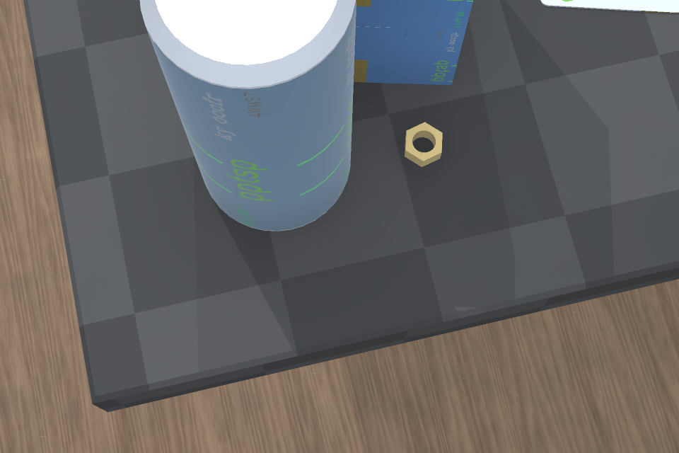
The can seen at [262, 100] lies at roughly 26.3 cm from the camera.
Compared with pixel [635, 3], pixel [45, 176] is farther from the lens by 96.2 cm.
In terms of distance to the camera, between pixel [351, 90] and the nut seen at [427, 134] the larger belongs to the nut seen at [427, 134].
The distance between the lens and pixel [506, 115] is 39.3 cm.
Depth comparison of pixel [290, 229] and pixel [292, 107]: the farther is pixel [290, 229].
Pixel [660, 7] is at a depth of 40.4 cm.
